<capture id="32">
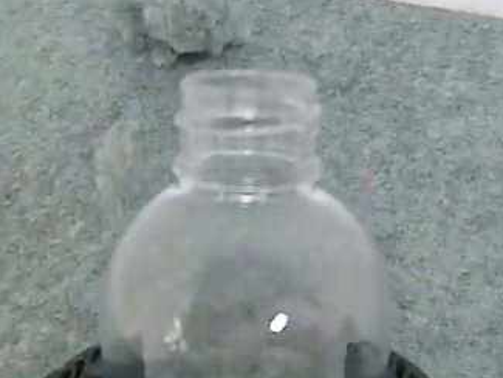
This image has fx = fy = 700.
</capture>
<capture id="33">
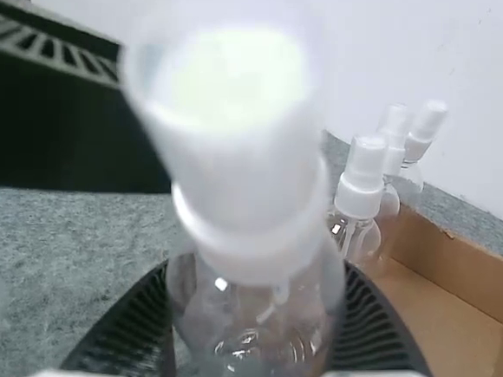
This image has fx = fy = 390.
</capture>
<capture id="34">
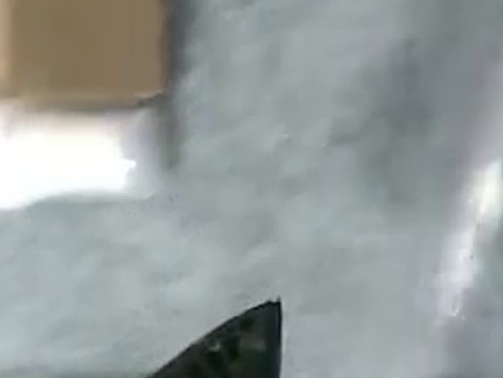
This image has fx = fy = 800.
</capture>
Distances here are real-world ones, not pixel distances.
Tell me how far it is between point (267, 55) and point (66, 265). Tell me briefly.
Somewhere around 6.6 centimetres.
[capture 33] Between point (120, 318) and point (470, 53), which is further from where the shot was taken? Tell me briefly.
The farther one is point (470, 53).
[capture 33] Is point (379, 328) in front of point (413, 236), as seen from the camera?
yes
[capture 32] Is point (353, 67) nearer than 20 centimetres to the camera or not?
no
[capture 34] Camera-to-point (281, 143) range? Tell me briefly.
16.0 centimetres or so.
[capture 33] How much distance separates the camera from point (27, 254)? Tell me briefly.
Close to 27.5 centimetres.
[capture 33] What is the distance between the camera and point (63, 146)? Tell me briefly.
It's roughly 6.0 centimetres from the lens.
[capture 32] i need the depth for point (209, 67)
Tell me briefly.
I'd estimate 31.0 centimetres.
